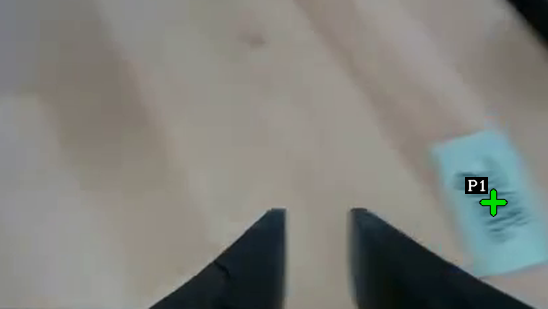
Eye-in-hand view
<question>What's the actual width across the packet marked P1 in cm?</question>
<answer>Roughly 3.8 cm.</answer>
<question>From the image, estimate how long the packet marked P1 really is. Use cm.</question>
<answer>Roughly 6.3 cm.</answer>
